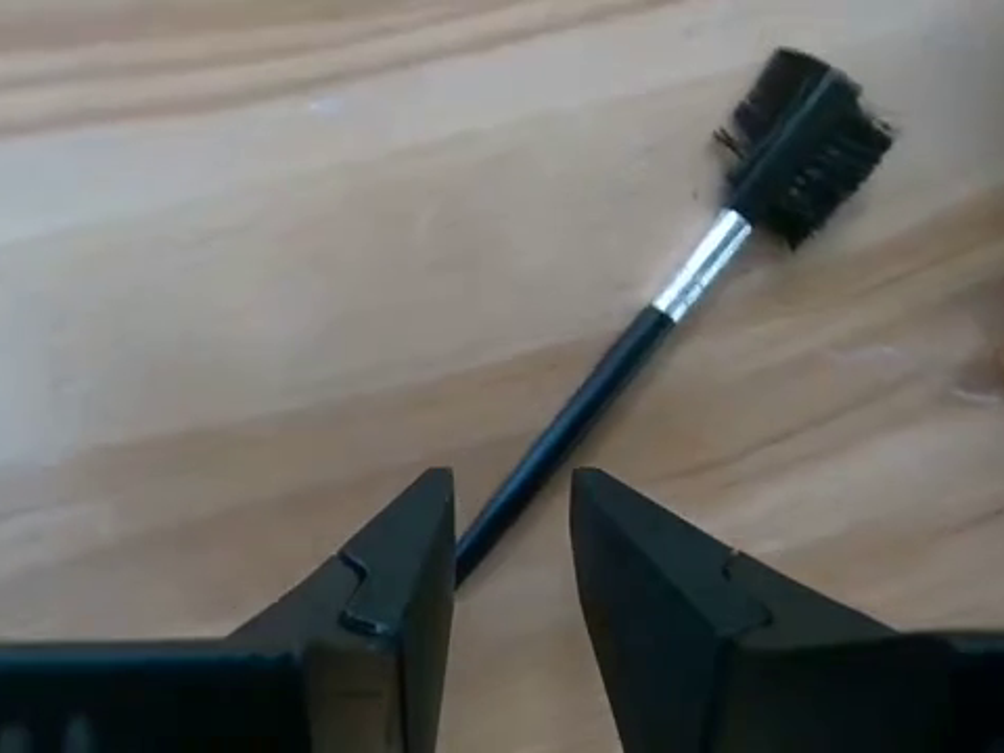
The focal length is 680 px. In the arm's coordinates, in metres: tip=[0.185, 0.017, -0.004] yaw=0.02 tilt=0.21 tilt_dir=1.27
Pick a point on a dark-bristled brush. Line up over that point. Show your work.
Dark-bristled brush: at (774, 164)
Going straight down, the gripper lands at: (513, 469)
Error right in the image ≈ 0.046 m
Error up in the image ≈ 0.054 m
Image right, in the arm's axes = (cos(yaw), sin(yaw)) = (cos(0.02), sin(0.02)) = (1.000, 0.020)
Image up, in the arm's axes = (-sin(yaw), cos(yaw)) = (-0.020, 1.000)
Move = error right × image right + error up × image up = 0.046 × (1.000, 0.020) + 0.054 × (-0.020, 1.000) = (0.045, 0.055) m
Target = tip + move = (0.185, 0.017) + (0.045, 0.055) = (0.230, 0.072) m
Length of the move = √(0.045² + 0.055²) = 0.071 m
Already lined up (within 0.02 m)? 0.071 ≥ 0.02, so no
